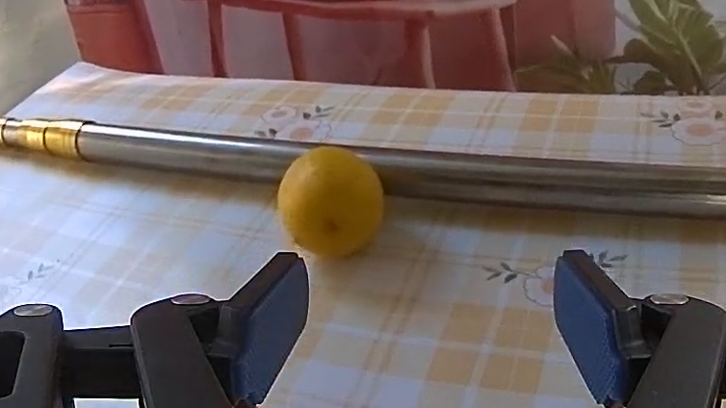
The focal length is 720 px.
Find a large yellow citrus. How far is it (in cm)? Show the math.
Location: (327, 195)
Edge pixels: (330, 146), (330, 257)
Size in pixels = 257 - 146 = 111 px
Physical size ≈ 5.7 cm
Distance from the camera = focal length · physical size / size in pixels = 720 · 5.7 / 111 = 37.0 cm
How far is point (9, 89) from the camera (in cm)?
125.8
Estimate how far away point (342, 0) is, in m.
0.865
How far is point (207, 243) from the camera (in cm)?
39.5
